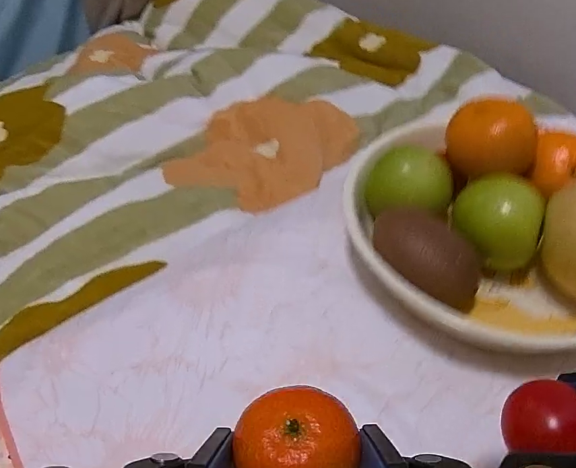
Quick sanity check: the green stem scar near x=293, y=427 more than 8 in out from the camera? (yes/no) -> no
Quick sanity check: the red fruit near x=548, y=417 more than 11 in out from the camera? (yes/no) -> no
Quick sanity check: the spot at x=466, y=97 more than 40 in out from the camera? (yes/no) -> no
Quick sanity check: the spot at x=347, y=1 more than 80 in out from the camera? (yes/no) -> no
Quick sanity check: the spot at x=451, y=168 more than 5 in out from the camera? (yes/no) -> yes
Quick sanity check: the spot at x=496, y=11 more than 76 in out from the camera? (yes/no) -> no
